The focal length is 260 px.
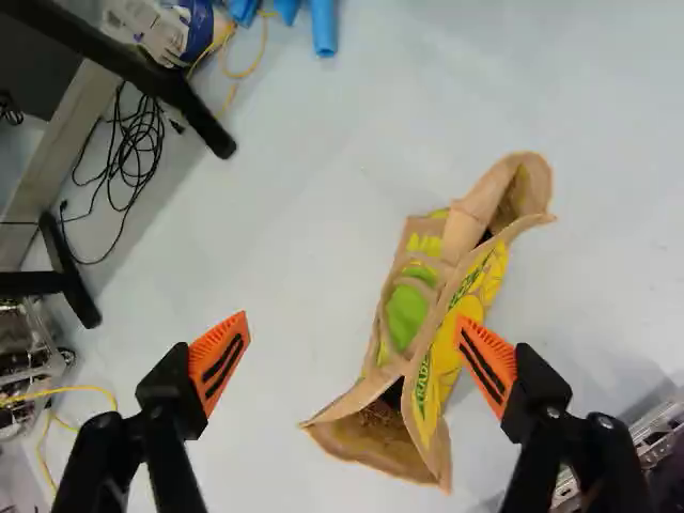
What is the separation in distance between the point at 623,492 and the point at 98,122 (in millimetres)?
1538

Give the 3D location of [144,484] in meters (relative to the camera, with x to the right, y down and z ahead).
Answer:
(-0.748, 0.788, 0.891)

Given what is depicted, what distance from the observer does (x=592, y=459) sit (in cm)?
9.5

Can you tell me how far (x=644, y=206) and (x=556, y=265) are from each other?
189mm

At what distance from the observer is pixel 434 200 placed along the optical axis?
59.3 cm

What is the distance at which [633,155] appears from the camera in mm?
477

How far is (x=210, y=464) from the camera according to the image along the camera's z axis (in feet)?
2.610

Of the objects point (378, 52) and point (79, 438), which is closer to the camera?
point (79, 438)

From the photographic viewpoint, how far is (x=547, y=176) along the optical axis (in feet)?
0.962

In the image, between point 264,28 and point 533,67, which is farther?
point 264,28

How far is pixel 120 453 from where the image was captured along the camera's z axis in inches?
3.95

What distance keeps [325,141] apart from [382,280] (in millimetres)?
396

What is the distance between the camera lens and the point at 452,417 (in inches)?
22.68

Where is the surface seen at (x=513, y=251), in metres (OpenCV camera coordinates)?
(0.345, -0.033, 0.544)

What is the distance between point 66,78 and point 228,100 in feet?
1.994

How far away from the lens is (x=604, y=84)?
1.606ft

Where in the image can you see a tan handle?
(430, 261)

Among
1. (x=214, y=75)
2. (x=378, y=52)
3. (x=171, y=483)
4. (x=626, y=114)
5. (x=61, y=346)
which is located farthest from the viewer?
(x=61, y=346)
